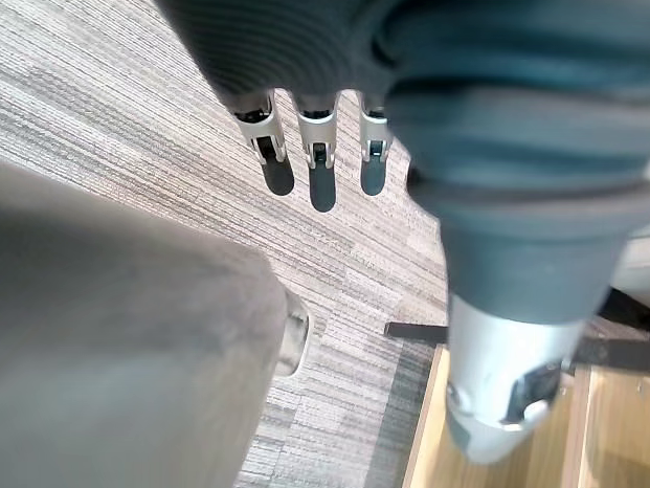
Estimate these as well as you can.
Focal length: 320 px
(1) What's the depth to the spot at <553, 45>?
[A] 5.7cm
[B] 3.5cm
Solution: B
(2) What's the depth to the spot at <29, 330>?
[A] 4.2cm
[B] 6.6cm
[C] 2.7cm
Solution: B
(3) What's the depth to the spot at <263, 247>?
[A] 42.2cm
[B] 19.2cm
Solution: A
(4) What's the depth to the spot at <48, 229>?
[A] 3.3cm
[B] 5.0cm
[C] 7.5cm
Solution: C
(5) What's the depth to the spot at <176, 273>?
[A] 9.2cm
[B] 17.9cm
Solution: A
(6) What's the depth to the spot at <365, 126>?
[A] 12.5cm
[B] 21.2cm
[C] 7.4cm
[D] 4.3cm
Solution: A
